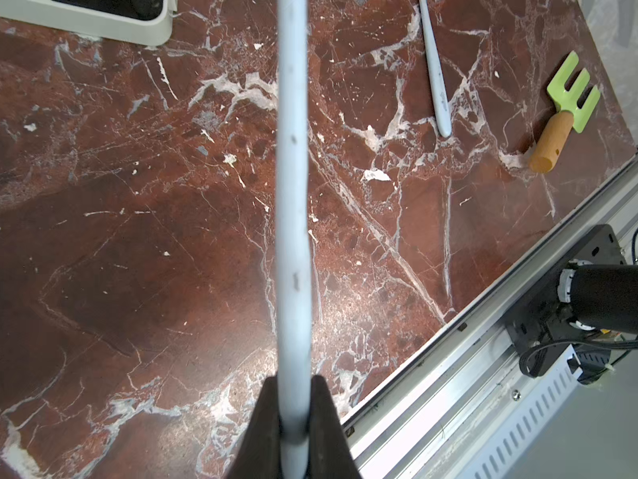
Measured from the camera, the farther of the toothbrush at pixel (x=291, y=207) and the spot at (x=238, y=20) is the spot at (x=238, y=20).
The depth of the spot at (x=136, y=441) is 171 millimetres.
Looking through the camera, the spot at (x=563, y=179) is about 355 millimetres away.
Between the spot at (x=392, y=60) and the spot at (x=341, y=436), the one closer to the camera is the spot at (x=341, y=436).
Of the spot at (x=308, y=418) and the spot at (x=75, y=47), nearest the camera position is the spot at (x=308, y=418).
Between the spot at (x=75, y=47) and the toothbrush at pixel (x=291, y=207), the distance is 229 millimetres.
